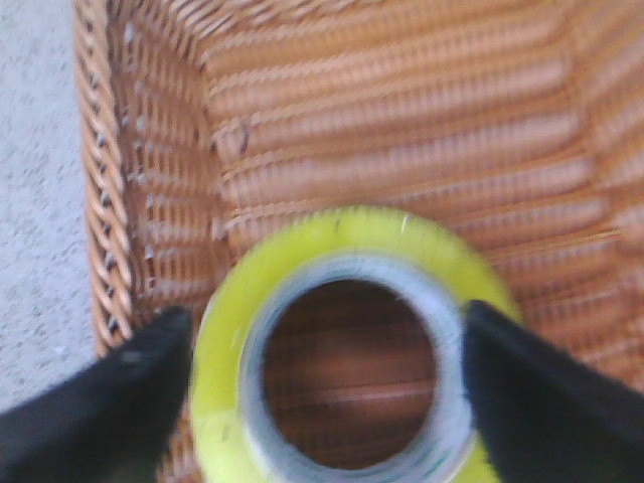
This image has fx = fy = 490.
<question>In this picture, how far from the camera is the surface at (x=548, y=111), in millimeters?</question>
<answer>roughly 238 mm</answer>
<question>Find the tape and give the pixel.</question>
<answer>(x=332, y=236)</answer>
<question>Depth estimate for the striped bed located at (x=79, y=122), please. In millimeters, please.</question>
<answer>not in frame</answer>
